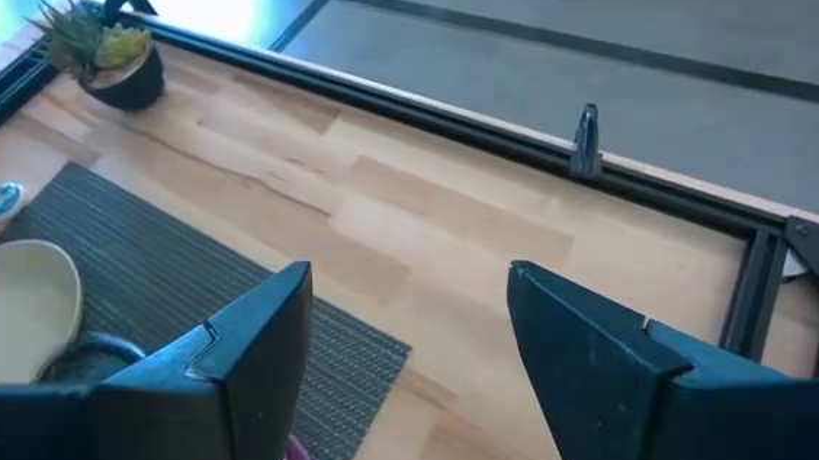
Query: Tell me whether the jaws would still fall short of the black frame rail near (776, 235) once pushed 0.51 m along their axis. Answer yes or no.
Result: No.
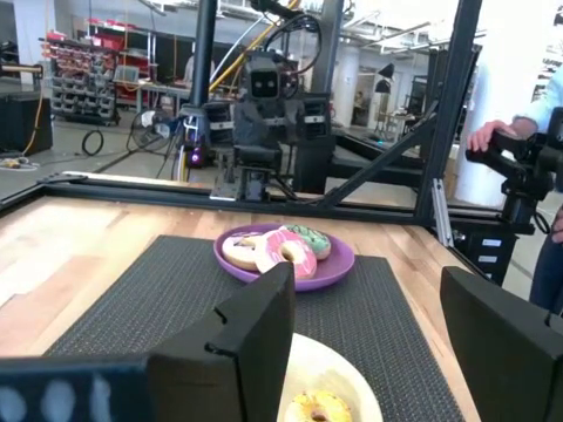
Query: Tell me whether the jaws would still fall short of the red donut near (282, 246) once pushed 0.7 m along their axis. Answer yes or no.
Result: No.
